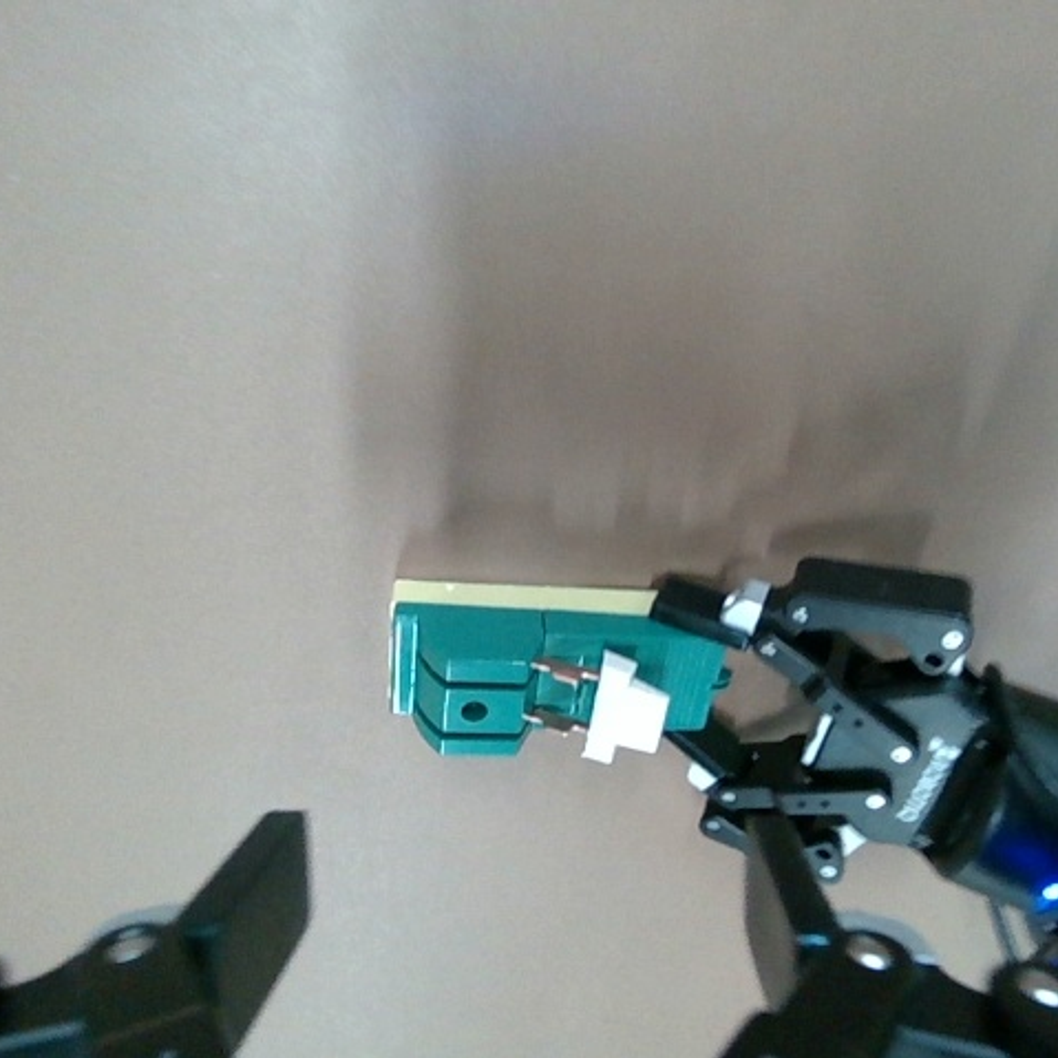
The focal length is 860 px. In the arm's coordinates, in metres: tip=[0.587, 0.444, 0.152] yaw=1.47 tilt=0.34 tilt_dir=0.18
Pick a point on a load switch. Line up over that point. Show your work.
Load switch: pixel (630, 710)
Spot straight below the gripper: (510, 514)
Offset right in the image ≈ 0.037 m
Offset up in the image ≈ -0.055 m
Image right, in the arm's axes = (cos(yaw), sin(yaw)) = (cos(1.47), sin(1.47)) = (0.101, 0.995)
Image up, in the arm's axes = (-sin(yaw), cos(yaw)) = (-0.995, 0.101)
Move = offset right · image right + offset up · image up = 0.037 · (0.101, 0.995) + (-0.055) · (-0.995, 0.101) = (0.058, 0.031) m
Target = tip + move = (0.587, 0.444) + (0.058, 0.031) = (0.645, 0.475) m
Length of the move = √(0.058² + 0.031²) = 0.066 m
Already lined up (within 0.02 m)? 0.066 ≥ 0.02, so no
